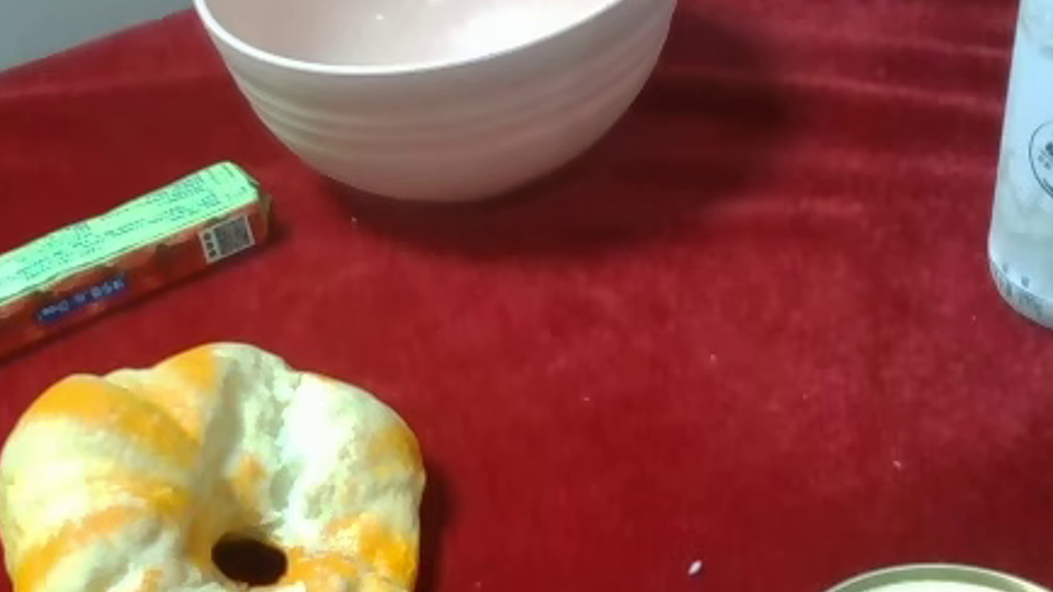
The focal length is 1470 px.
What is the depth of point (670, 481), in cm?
36.7
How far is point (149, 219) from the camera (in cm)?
46.0
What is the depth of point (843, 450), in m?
0.36
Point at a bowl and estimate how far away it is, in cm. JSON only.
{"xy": [440, 32], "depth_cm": 51.0}
